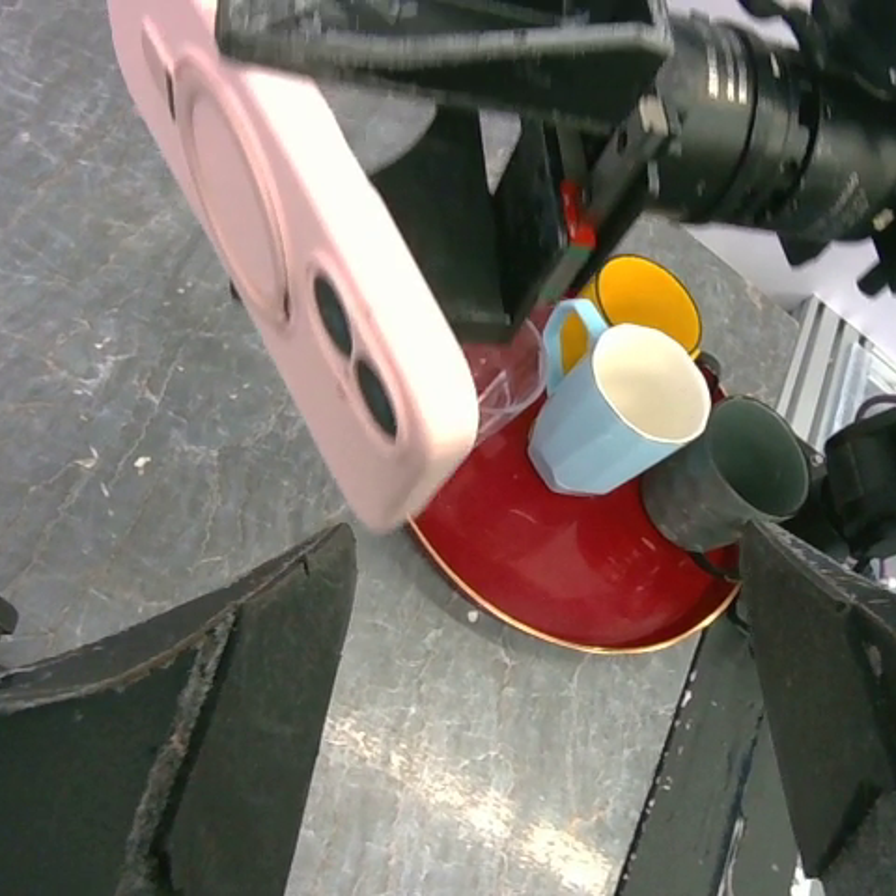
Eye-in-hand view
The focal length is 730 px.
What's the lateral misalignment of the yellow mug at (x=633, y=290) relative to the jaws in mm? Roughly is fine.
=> Right by 58 mm
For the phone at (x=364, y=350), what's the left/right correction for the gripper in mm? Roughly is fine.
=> Left by 32 mm
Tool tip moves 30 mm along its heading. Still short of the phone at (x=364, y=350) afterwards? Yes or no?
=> No
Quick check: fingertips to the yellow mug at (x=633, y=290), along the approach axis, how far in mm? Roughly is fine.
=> 340 mm
